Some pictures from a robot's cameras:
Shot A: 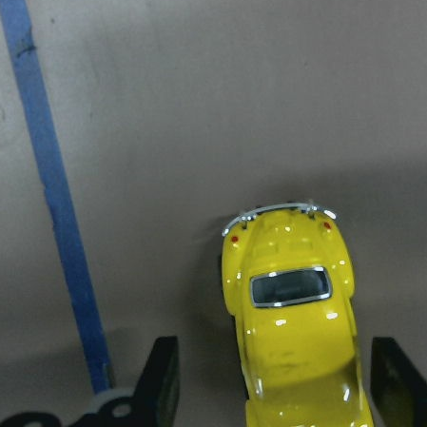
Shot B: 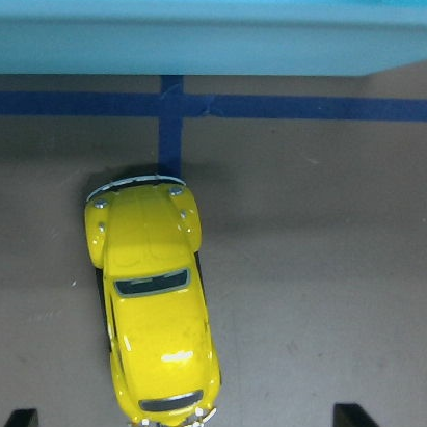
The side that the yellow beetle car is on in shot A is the right.
